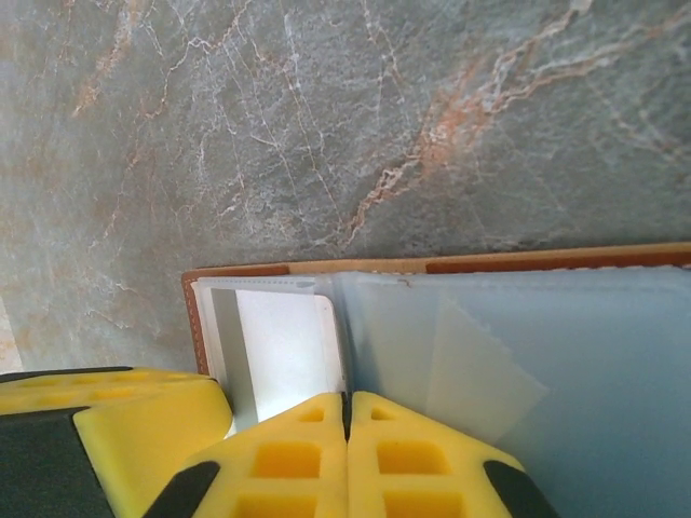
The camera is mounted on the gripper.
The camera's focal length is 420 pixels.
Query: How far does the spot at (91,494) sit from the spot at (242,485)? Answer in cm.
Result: 5.8
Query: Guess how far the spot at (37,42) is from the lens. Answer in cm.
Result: 19.4
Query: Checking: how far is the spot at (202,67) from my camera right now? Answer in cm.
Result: 11.4
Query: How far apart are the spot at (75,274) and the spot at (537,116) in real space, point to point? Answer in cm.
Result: 26.3
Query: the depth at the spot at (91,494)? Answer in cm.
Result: 9.2
